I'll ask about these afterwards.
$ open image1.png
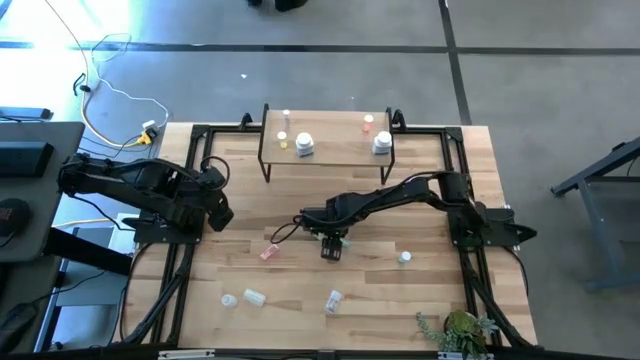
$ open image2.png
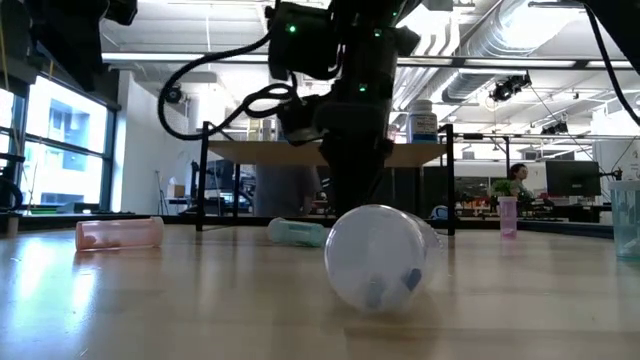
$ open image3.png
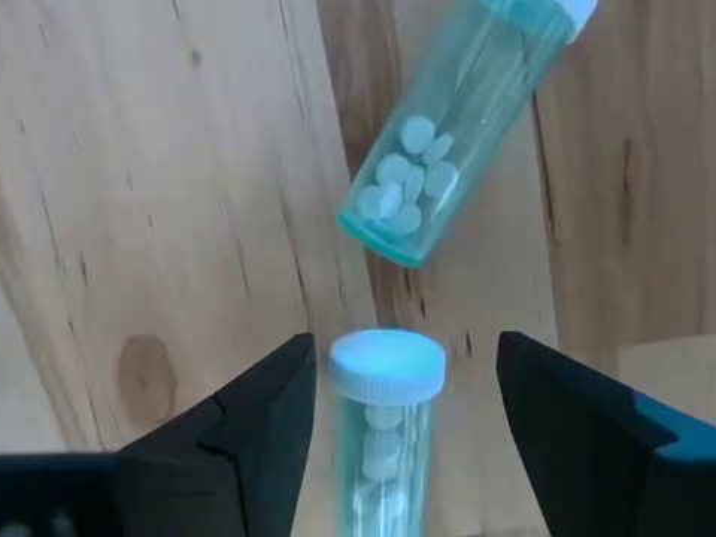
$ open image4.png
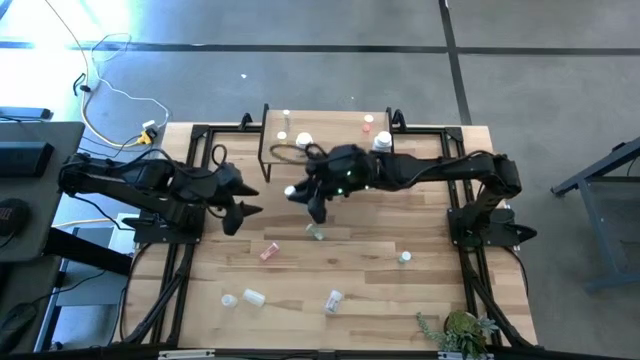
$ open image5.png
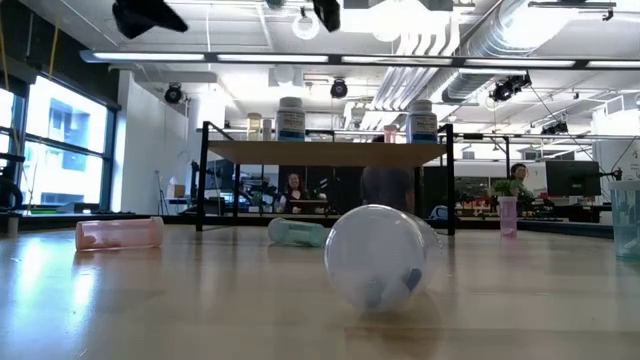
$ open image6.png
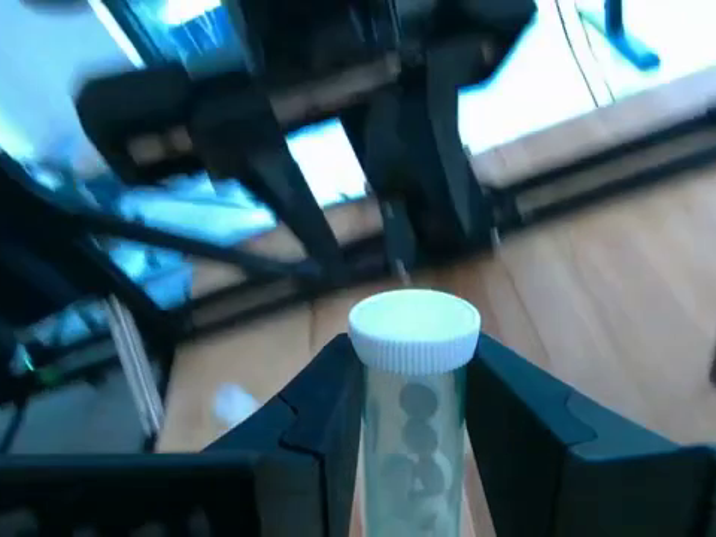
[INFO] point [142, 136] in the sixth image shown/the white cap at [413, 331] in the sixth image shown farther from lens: point [142, 136] in the sixth image shown
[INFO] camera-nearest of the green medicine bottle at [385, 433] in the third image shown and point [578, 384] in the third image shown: point [578, 384] in the third image shown
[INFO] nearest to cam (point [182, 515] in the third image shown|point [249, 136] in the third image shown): point [182, 515] in the third image shown
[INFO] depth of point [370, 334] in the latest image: 9.1 cm
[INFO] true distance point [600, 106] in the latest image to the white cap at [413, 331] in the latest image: 65.7 cm
